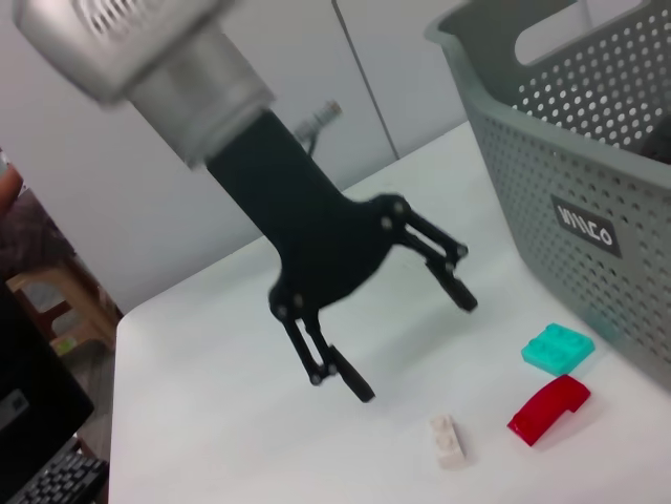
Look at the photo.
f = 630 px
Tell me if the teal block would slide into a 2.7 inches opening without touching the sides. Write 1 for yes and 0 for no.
1

